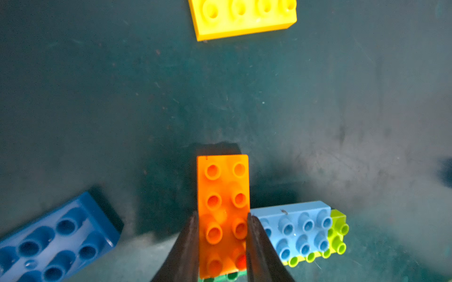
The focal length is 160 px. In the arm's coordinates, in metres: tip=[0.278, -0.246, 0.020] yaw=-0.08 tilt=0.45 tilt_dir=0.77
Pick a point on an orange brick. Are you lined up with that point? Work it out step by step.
Orange brick: at (224, 195)
Going straight down, the gripper lands at: (224, 227)
Offset right in the picture ≈ -0.002 m
Offset up in the picture ≈ 0.021 m
Picture right, in the arm's axes = (cos(yaw), sin(yaw)) = (cos(-0.08), sin(-0.08)) = (0.997, -0.080)
Picture up, in the arm's axes = (-sin(yaw), cos(yaw)) = (0.080, 0.997)
Move = offset right * picture right + offset up * picture up = -0.002 * (0.997, -0.080) + 0.021 * (0.080, 0.997) = (0.000, 0.021) m
Target = tip + move = (0.278, -0.246) + (0.000, 0.021) = (0.278, -0.225) m
Distance to move = sqrt(0.000^2 + 0.021^2) = 0.021 m
Lined up (within 0.02 m)? 0.021 >= 0.02, so no
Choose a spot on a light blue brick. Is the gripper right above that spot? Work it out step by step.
Light blue brick: at (297, 224)
Going straight down, the gripper lands at: (224, 227)
Offset right in the picture ≈ 0.046 m
Offset up in the picture ≈ -0.003 m
Picture right, in the arm's axes = (cos(yaw), sin(yaw)) = (cos(-0.08), sin(-0.08)) = (0.997, -0.080)
Picture up, in the arm's axes = (-sin(yaw), cos(yaw)) = (0.080, 0.997)
Move = offset right * picture right + offset up * picture up = 0.046 * (0.997, -0.080) + (-0.003) * (0.080, 0.997) = (0.046, -0.007) m
Target = tip + move = (0.278, -0.246) + (0.046, -0.007) = (0.324, -0.253) m
Distance to move = sqrt(0.046^2 + (-0.007)^2) = 0.047 m
Lined up (within 0.02 m)? 0.047 >= 0.02, so no
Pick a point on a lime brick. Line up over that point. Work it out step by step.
Lime brick: at (339, 232)
Going straight down, the gripper lands at: (224, 227)
Offset right in the picture ≈ 0.088 m
Offset up in the picture ≈ -0.019 m
Picture right, in the arm's axes = (cos(yaw), sin(yaw)) = (cos(-0.08), sin(-0.08)) = (0.997, -0.080)
Picture up, in the arm's axes = (-sin(yaw), cos(yaw)) = (0.080, 0.997)
Move = offset right * picture right + offset up * picture up = 0.088 * (0.997, -0.080) + (-0.019) * (0.080, 0.997) = (0.086, -0.026) m
Target = tip + move = (0.278, -0.246) + (0.086, -0.026) = (0.364, -0.272) m
Distance to move = sqrt(0.086^2 + (-0.026)^2) = 0.090 m
Lined up already (within 0.02 m)? 0.090 >= 0.02, so no
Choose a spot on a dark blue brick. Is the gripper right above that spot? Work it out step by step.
Dark blue brick: at (56, 241)
Going straight down, the gripper lands at: (224, 227)
Offset right in the picture ≈ -0.081 m
Offset up in the picture ≈ 0.009 m (as if seen from straight overhead; perspective puts the point's pixel below the landing spot)
Picture right, in the arm's axes = (cos(yaw), sin(yaw)) = (cos(-0.08), sin(-0.08)) = (0.997, -0.080)
Picture up, in the arm's axes = (-sin(yaw), cos(yaw)) = (0.080, 0.997)
Move = offset right * picture right + offset up * picture up = -0.081 * (0.997, -0.080) + 0.009 * (0.080, 0.997) = (-0.080, 0.015) m
Target = tip + move = (0.278, -0.246) + (-0.080, 0.015) = (0.198, -0.231) m
Distance to move = sqrt((-0.080)^2 + 0.015^2) = 0.081 m
Lined up (within 0.02 m)? 0.081 >= 0.02, so no
